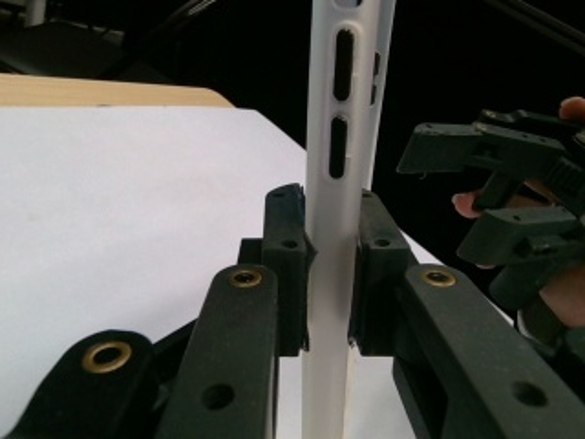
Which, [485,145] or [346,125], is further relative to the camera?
[485,145]

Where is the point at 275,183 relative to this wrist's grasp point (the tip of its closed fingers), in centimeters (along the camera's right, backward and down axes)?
(-3.2, -39.1, -4.7)

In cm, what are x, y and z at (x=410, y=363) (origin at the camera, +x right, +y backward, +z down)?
(2.3, -7.6, 2.8)

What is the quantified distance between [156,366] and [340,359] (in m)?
0.049

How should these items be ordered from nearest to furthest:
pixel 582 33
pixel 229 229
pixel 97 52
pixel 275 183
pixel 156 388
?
pixel 156 388 → pixel 229 229 → pixel 275 183 → pixel 582 33 → pixel 97 52

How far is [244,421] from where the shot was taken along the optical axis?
0.046 metres

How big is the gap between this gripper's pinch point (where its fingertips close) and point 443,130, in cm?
10.8

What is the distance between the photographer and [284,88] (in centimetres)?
126.9

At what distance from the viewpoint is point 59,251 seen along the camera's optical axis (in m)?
0.276

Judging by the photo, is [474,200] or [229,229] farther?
[229,229]

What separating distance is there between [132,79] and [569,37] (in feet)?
3.233

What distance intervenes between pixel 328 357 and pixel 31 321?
8.41 inches

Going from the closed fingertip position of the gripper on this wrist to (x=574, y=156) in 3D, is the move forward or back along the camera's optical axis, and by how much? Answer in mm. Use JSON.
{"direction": "forward", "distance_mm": 90}

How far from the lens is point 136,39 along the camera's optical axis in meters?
1.409

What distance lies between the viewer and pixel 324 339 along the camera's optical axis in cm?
9.4

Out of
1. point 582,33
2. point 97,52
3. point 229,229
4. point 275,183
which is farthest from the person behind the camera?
point 97,52

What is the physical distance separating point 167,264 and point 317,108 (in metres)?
0.269

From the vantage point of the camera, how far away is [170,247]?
331mm

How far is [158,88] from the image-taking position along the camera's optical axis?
23.26 inches

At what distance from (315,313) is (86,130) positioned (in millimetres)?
389

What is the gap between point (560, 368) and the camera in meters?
0.059

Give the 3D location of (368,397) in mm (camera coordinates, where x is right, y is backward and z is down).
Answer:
(60, -312, 141)

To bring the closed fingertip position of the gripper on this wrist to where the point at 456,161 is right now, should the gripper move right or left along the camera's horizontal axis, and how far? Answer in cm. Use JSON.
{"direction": "right", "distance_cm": 7.3}

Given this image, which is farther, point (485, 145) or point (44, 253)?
point (44, 253)

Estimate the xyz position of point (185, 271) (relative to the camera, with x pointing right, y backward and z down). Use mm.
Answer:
(-86, -320, 42)

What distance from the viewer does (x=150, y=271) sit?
30.3 cm

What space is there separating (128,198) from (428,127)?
268 millimetres
